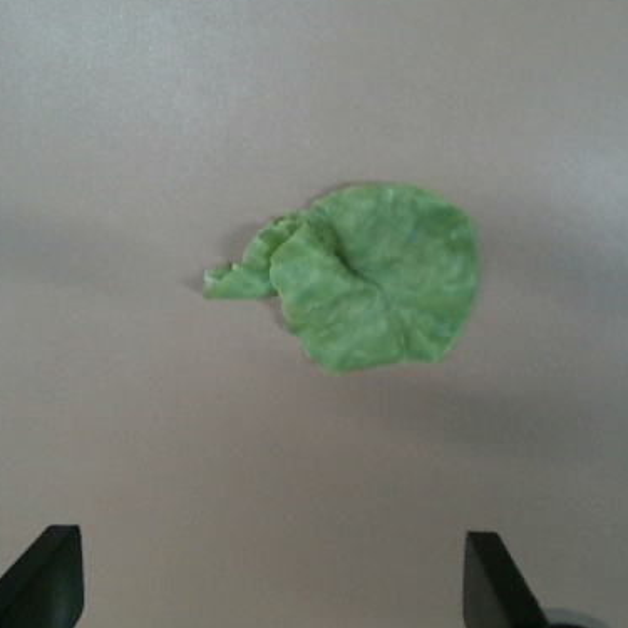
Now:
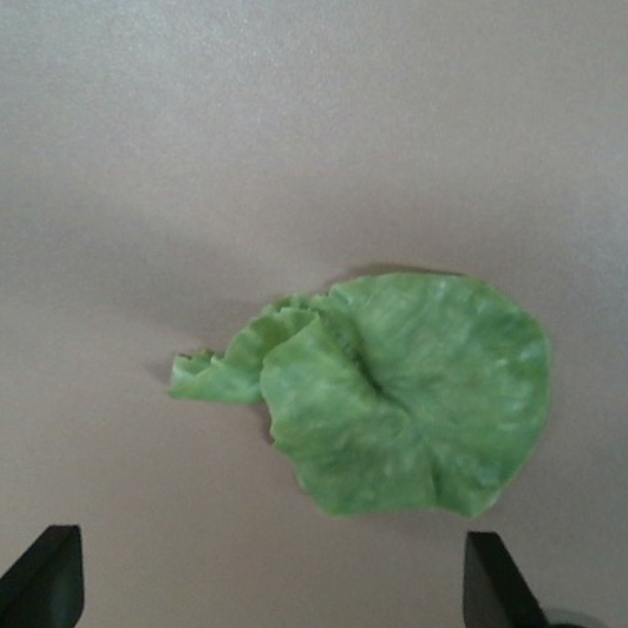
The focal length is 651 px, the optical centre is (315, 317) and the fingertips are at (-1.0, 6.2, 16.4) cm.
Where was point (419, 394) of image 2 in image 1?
[385, 273]
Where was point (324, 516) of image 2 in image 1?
[326, 375]
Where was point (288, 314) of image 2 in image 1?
[284, 225]
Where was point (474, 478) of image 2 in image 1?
[433, 332]
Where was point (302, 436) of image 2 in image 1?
[304, 314]
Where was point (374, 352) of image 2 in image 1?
[348, 246]
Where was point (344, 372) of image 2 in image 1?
[328, 261]
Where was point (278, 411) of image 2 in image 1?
[286, 296]
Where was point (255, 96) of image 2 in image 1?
[243, 72]
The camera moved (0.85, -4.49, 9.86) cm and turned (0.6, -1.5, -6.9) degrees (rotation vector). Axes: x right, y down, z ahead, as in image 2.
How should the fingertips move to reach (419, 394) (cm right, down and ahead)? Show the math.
Same point in image 1: (385, 273)
Lens distortion: small
Without the rotation = (385, 273) rotated by (-0.6, 1.5, 6.9) degrees = (407, 289)
Parallax in y = 289 - 394 = -105 px
Pixels from centre = 289 - 317 = -28 px
Depth = (focal length * move down - pixels from centre * move ahead) / parallax = (651 * (-4.49) - (-28) * 9.86) / (-105) = (-2922.99 - (-276.08)) / (-105) = -2646.91 / (-105) = 25.2 cm
Right of the camera = (x - centre x) * depth / focal length = (419 - 315) * 25.2 / 651 = 4.0 cm
Down from the camera = (y - centre y) * depth / focal length = (394 - 317) * 25.2 / 651 = 3.0 cm
Offset = (right, down, depth) - fingertips = (4.0, 3.0, 25.2) - (-1.0, 6.2, 16.4) = (5.0, -3.2, 8.8) cm
Would closing now pinch that exact spot? no
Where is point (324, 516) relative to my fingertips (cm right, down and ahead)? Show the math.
Same point in image 1: (326, 375)
Lens distortion: small
Without the rotation = (326, 375) rotated by (-0.6, 1.5, 6.9) degrees = (336, 384)
Parallax in y = 384 - 516 = -132 px
Pixels from centre = 384 - 317 = 67 px
Depth = (focal length * move down - pixels from centre * move ahead) / parallax = (651 * (-4.49) - 67 * 9.86) / (-132) = (-2922.99 - 660.62) / (-132) = -3583.61 / (-132) = 27.1 cm
Right of the camera = (x - centre x) * depth / focal length = (324 - 315) * 27.1 / 651 = 0.4 cm
Down from the camera = (y - centre y) * depth / focal length = (516 - 317) * 27.1 / 651 = 8.3 cm
Offset = (right, down, depth) - fingertips = (0.4, 8.3, 27.1) - (-1.0, 6.2, 16.4) = (1.4, 2.1, 10.7) cm
Would closing now pinch that exact spot? no
